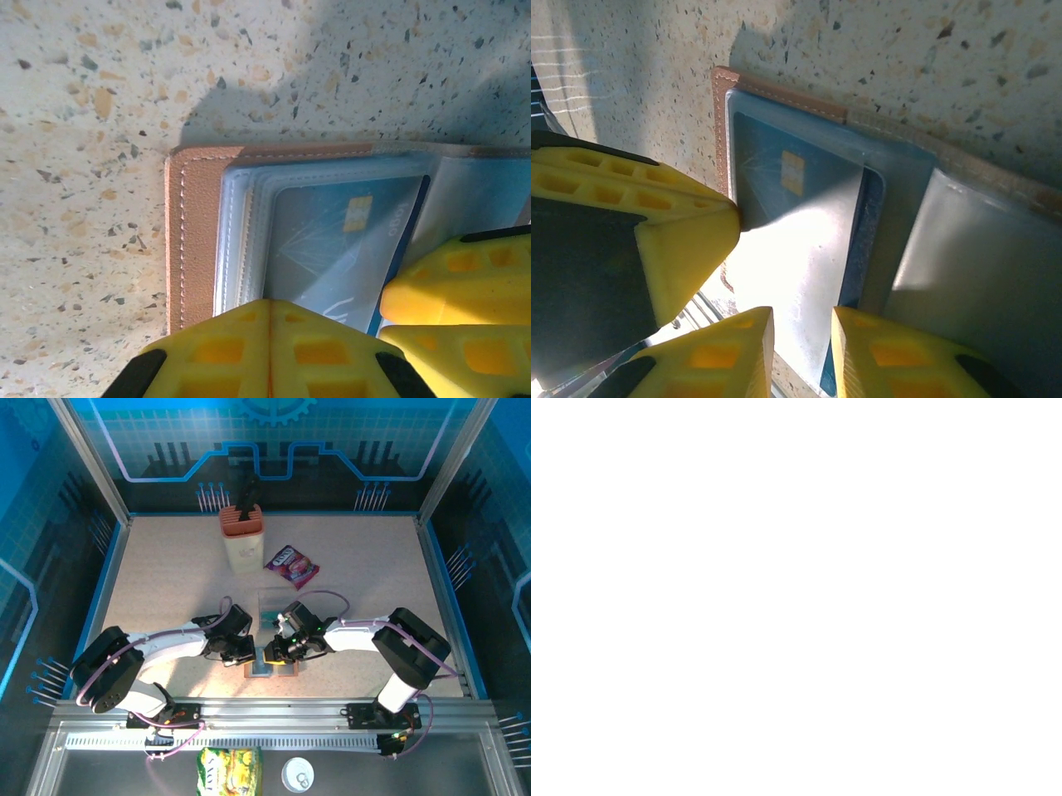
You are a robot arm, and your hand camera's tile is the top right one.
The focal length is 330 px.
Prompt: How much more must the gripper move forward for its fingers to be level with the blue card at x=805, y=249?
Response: 0.4 in

